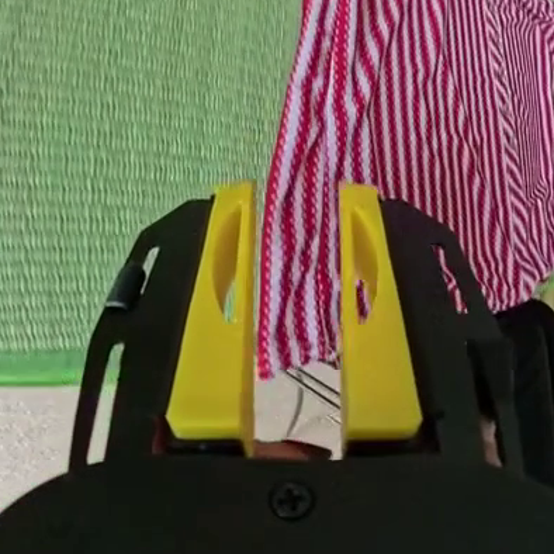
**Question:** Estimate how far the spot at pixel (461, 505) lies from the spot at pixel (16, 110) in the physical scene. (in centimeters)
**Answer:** ~20.4 centimeters

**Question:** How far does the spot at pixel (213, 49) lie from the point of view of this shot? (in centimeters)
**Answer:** It's about 19.6 centimeters away.

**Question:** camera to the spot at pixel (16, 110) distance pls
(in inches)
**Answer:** Depth: 5.8 inches.

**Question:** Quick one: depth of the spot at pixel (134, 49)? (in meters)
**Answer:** Its depth is about 0.172 meters.

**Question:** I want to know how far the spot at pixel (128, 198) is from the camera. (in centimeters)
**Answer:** It's about 18.5 centimeters away.

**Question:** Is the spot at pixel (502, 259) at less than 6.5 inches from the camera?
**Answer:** no

